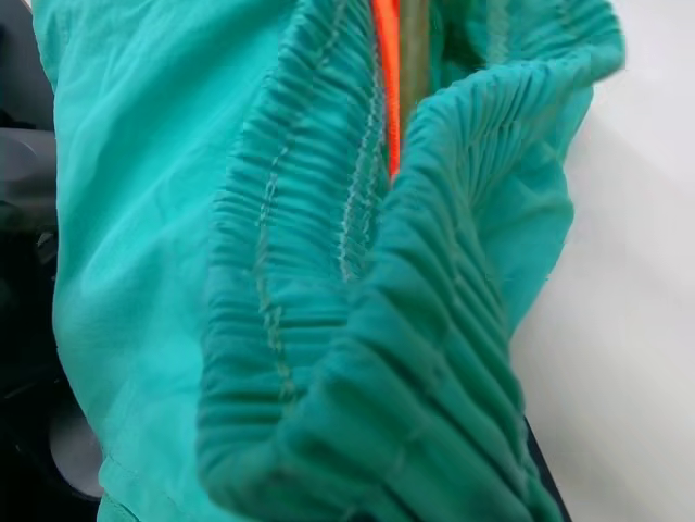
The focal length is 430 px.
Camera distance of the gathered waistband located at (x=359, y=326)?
94 millimetres

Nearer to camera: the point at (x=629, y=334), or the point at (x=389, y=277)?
the point at (x=389, y=277)

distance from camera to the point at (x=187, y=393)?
119 millimetres

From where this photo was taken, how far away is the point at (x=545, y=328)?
173 millimetres

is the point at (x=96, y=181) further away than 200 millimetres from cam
nope

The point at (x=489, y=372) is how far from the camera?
98 millimetres

